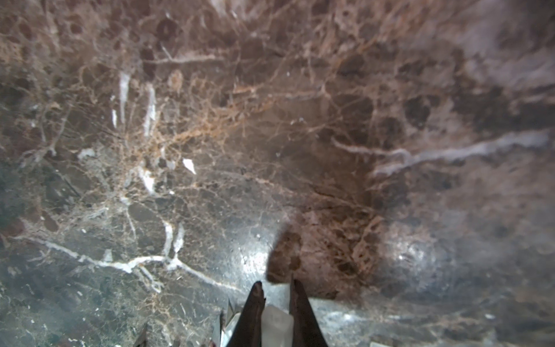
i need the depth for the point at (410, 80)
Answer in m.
0.064
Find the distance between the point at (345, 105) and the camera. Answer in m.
0.071
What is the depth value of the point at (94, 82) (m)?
0.102
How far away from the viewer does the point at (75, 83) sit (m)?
0.106
